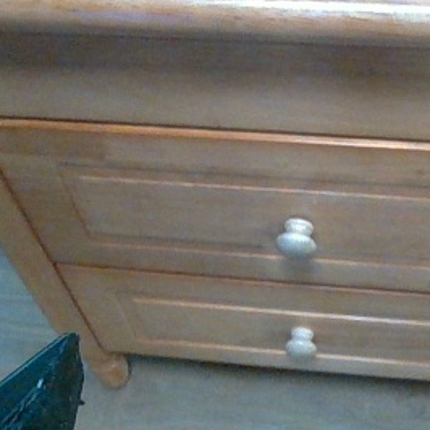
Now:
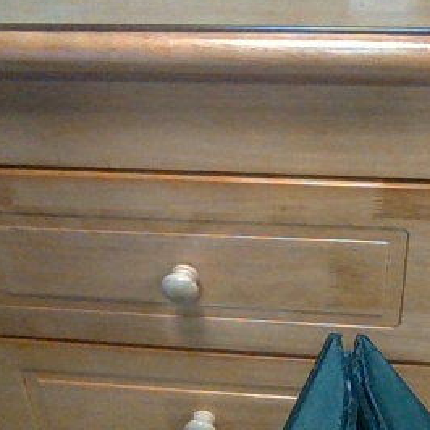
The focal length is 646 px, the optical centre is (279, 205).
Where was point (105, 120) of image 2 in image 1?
[218, 82]
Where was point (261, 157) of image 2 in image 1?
[402, 124]
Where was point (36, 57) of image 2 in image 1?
[138, 23]
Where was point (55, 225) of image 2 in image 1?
[154, 178]
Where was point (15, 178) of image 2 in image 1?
[108, 135]
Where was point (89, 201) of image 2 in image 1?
[194, 158]
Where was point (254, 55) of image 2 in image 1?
[421, 30]
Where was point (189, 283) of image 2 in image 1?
[306, 241]
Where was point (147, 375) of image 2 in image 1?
[247, 300]
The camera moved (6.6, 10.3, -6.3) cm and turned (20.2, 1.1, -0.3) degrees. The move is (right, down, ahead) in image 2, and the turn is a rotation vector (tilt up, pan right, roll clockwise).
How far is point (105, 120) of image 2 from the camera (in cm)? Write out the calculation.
Match in image 1: (218, 82)
Lens distortion: small
Without the rotation = (218, 82) rotated by (-20.2, -1.1, 0.3) degrees = (206, 312)
Disparity in y = 312 − 120 = 192 px
Pixels from centre = 312 − 205 = 107 px
Depth = (focal length × move down − pixels from centre × move ahead) ÷ disparity = (646 × 10.3 − 107 × (-6.3)) ÷ 192 = (6653.8 − (-674.1)) ÷ 192 = 7327.9 ÷ 192 = 38.2 cm
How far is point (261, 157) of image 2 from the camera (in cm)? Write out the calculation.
Match in image 1: (402, 124)
Lens distortion: small
Without the rotation = (402, 124) rotated by (-20.2, -1.1, 0.3) degrees = (391, 355)
Disparity in y = 355 − 157 = 198 px
Pixels from centre = 355 − 205 = 150 px
Depth = (focal length × move down − pixels from centre × move ahead) ÷ disparity = (646 × 10.3 − 150 × (-6.3)) ÷ 198 = (6653.8 − (-945)) ÷ 198 = 7598.8 ÷ 198 = 38.4 cm
